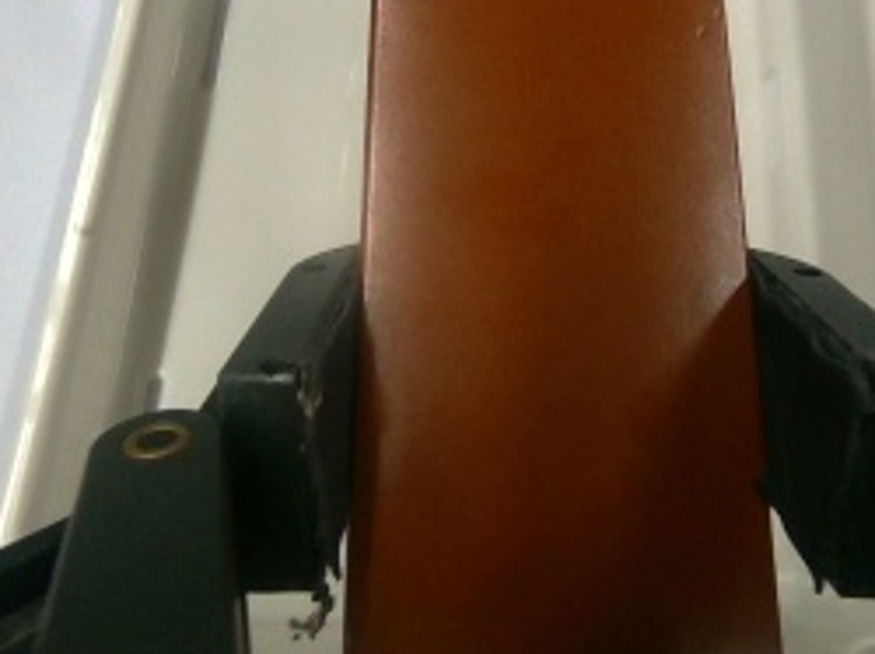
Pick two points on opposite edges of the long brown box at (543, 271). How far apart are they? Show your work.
True size ≈ 4.2 cm
Edges: (365, 271), (743, 271)
Size in the image = 743 - 365 = 378 px
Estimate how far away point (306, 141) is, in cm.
21.3
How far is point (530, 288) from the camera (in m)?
0.082
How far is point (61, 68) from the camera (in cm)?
20.7
